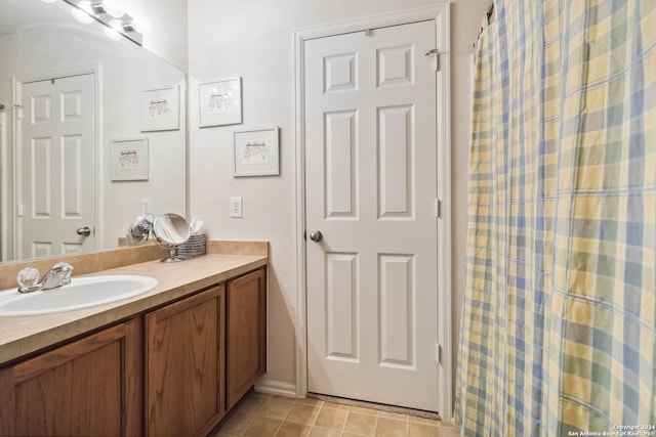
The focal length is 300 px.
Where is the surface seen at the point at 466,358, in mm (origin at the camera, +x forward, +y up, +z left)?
(1344, -637, -630)

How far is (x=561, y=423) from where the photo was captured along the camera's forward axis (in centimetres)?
60

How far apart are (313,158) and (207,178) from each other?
733 mm

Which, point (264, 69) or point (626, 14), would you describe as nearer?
point (626, 14)

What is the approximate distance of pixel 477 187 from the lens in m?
1.37

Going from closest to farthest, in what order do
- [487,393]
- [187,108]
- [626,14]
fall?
[626,14] → [487,393] → [187,108]

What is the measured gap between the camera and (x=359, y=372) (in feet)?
5.59

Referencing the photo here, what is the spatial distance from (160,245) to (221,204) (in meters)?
0.43

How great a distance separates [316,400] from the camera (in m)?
1.74

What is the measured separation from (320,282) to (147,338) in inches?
36.9

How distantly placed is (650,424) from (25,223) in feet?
6.00

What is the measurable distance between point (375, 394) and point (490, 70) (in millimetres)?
1735

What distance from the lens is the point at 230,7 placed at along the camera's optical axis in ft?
6.13

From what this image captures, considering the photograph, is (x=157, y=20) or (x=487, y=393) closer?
(x=487, y=393)

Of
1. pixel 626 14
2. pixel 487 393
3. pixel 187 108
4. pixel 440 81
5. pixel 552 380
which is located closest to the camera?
pixel 626 14

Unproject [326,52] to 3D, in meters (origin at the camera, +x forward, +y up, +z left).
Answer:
(1.72, 0.96, 0.01)

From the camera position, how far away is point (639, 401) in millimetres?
471

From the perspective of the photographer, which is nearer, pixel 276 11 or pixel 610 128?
pixel 610 128

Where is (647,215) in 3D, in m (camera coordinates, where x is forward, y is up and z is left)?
(0.46, 0.00, -0.50)

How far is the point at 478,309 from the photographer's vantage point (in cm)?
131

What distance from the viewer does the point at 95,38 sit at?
1.43 metres

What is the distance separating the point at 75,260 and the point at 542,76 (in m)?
1.85

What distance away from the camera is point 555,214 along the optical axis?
65cm
